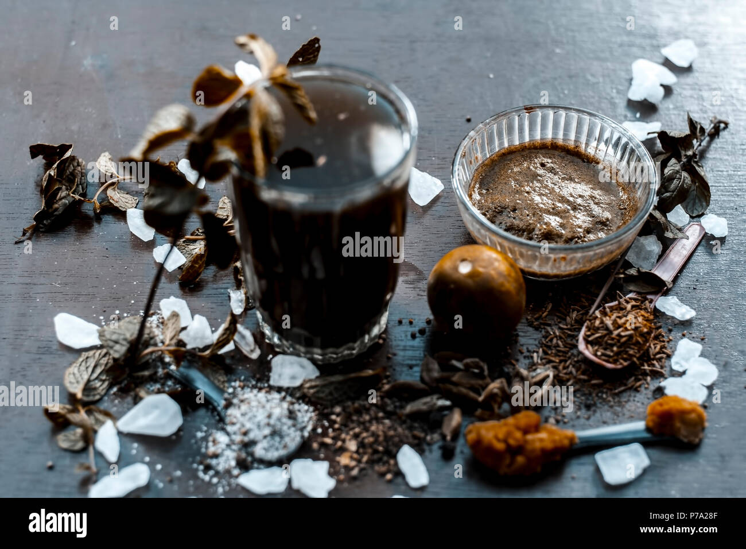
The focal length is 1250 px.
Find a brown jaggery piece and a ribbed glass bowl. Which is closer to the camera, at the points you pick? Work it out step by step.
Brown jaggery piece: pixel (517, 443), depth ≈ 50.6 cm
Ribbed glass bowl: pixel (570, 133), depth ≈ 61.0 cm
Depths: 50.6 < 61.0
Closer to the camera: brown jaggery piece
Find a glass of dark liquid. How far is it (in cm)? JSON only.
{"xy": [329, 216], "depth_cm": 47.8}
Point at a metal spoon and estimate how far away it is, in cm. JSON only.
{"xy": [661, 270], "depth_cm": 57.4}
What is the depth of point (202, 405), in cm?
53.1
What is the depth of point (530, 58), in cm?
67.5
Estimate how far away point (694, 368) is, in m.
0.543
